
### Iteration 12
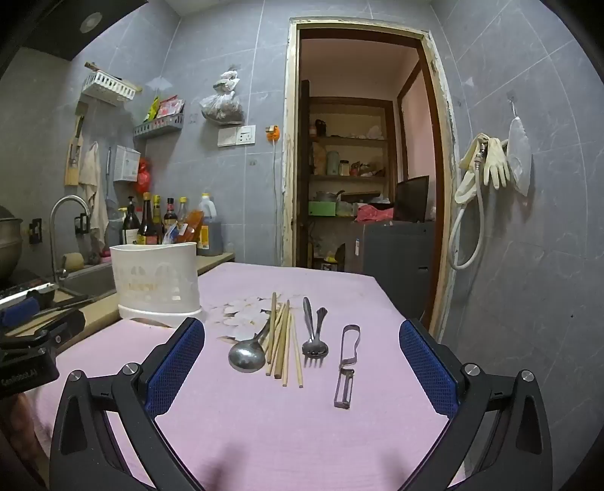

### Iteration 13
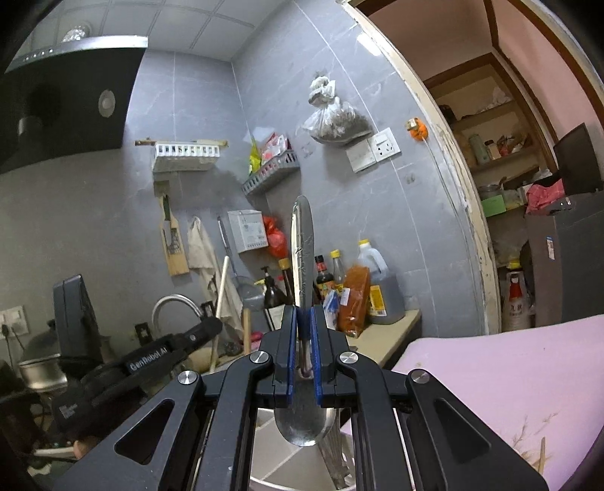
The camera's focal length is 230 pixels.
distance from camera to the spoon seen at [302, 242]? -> 0.115 meters
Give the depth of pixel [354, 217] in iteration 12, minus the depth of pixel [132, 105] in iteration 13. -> 1.439 meters
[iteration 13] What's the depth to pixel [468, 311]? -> 0.522 meters
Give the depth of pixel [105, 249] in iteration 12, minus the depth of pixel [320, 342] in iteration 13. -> 0.636 meters
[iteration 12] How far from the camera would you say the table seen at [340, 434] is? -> 0.146 meters
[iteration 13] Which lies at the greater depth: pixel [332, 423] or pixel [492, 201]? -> pixel [492, 201]
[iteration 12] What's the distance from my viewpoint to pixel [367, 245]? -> 1.250 meters
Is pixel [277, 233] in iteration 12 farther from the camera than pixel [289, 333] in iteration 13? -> yes
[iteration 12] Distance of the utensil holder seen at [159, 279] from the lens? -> 0.311 meters
